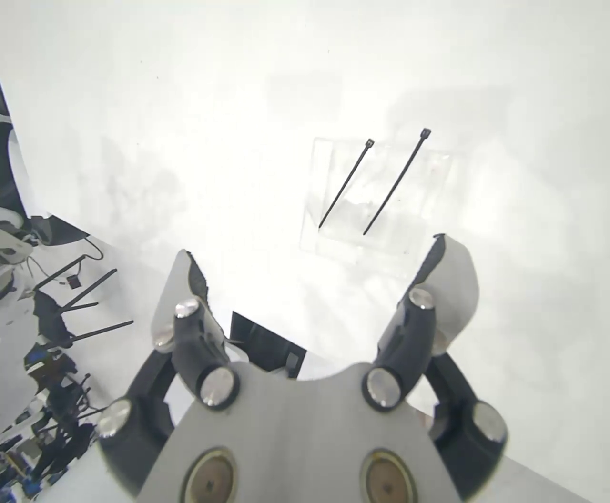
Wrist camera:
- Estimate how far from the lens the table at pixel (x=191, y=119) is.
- Around 239 millimetres.
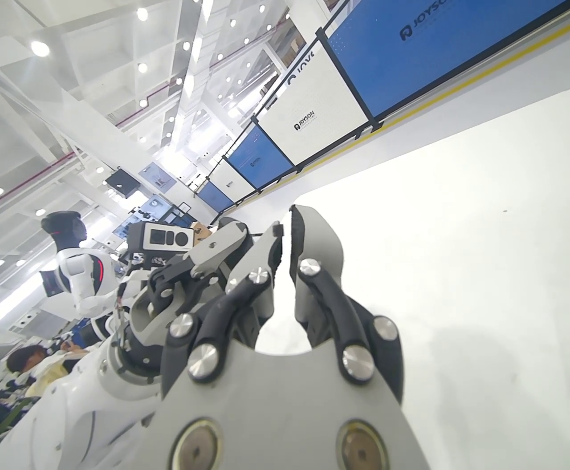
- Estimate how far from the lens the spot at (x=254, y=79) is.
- Around 5674 millimetres.
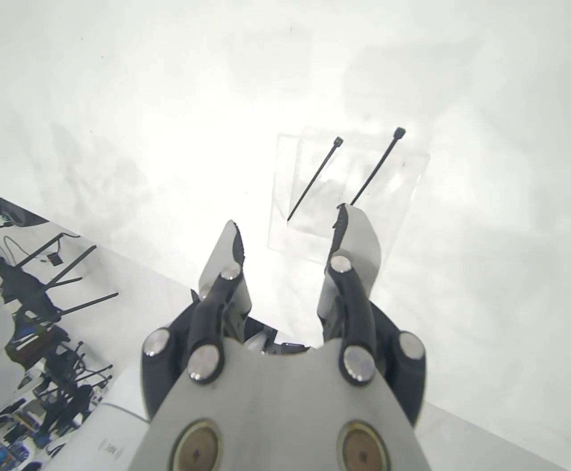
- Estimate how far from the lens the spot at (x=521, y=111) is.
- Around 120 millimetres.
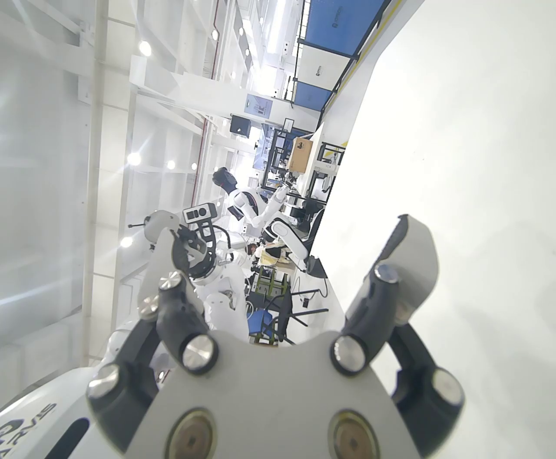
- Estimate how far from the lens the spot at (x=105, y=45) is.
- Around 2542 millimetres.
